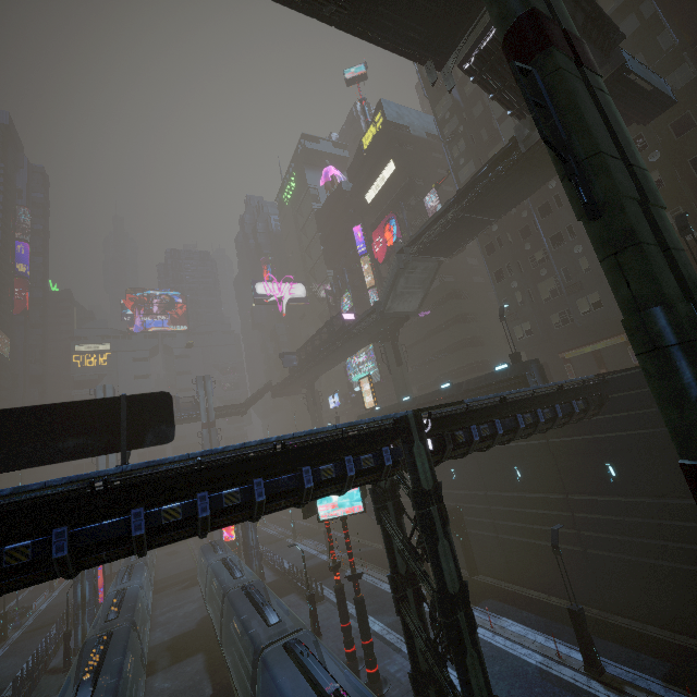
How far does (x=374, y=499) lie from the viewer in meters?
13.2

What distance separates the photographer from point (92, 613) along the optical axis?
28188 mm

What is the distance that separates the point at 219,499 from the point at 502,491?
71.9 ft

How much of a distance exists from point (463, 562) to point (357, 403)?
3543 cm

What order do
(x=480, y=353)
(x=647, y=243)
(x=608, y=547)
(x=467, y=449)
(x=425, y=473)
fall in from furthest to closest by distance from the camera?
(x=480, y=353) → (x=608, y=547) → (x=467, y=449) → (x=425, y=473) → (x=647, y=243)

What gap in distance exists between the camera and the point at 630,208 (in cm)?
612

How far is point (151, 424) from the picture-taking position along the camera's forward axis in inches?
521

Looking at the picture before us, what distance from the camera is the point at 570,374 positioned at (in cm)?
3019

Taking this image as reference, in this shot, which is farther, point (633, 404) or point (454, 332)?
point (454, 332)

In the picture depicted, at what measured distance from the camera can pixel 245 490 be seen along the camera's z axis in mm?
8875

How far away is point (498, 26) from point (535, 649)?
24.5 meters

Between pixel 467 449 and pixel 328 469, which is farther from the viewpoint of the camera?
pixel 467 449

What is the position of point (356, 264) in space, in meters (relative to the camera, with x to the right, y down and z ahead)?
(1.45, -14.94, 61.69)

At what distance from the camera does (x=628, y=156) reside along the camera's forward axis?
22.6ft

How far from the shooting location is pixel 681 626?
1606cm

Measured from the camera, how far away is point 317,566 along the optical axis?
116ft

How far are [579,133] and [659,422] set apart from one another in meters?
15.8

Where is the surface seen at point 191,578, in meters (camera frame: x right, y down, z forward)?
(-20.09, 29.41, 44.50)

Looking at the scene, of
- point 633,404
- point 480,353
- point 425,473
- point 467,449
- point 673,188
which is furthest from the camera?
point 480,353

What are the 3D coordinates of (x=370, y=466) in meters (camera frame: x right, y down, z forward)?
(0.70, 3.71, 10.95)

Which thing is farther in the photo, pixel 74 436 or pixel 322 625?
pixel 322 625

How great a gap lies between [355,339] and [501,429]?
30557 millimetres

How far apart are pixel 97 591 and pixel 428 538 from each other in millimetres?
35172
